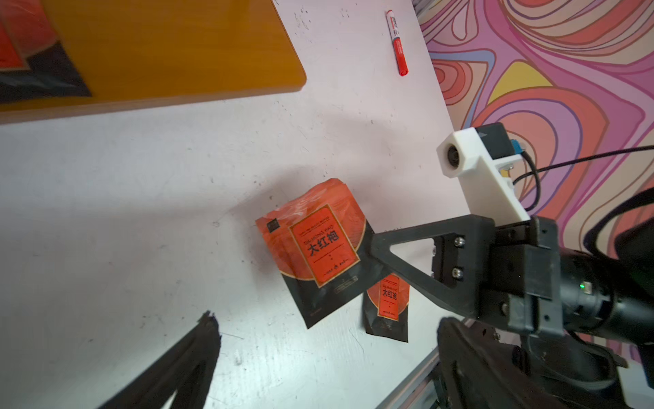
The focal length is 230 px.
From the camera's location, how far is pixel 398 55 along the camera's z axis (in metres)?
0.465

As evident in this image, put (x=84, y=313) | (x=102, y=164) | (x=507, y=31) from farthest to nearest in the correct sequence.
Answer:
1. (x=507, y=31)
2. (x=102, y=164)
3. (x=84, y=313)

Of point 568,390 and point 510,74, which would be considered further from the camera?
point 510,74

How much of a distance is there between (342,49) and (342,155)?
17.9 cm

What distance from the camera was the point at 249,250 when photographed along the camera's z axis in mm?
202

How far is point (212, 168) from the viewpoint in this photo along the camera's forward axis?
0.658 ft

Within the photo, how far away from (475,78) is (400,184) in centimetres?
43.1

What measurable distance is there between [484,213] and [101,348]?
0.939 feet

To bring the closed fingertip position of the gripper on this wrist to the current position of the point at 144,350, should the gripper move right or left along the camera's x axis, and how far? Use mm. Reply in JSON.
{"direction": "left", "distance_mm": 119}

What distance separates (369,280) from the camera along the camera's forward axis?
0.172m

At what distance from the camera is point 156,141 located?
18.0cm

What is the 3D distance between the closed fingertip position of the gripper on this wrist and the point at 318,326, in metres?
0.142

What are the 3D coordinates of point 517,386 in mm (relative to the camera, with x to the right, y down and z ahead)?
(51, 46, 61)

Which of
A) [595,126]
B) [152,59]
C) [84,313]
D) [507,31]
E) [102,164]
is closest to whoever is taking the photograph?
[84,313]

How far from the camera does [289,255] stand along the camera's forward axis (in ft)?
0.560

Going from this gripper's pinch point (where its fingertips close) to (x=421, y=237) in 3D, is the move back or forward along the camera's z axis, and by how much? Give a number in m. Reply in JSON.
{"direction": "forward", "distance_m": 0.073}

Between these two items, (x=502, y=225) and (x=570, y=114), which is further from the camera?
(x=570, y=114)

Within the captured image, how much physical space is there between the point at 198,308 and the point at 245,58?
22.5cm

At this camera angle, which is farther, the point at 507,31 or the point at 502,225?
the point at 507,31

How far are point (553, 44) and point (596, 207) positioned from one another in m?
0.321

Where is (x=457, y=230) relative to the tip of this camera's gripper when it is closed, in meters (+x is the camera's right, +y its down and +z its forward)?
(0.094, -0.030, 0.071)

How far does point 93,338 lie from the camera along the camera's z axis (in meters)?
0.135

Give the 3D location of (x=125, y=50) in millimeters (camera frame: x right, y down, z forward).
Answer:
(-155, -108, 174)

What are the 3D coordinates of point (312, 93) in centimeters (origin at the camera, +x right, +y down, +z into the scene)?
(-2.1, -13.1, 29.9)

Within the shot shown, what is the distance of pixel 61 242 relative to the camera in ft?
0.451

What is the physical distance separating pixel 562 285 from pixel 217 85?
1.007 ft

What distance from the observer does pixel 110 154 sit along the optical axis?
0.529ft
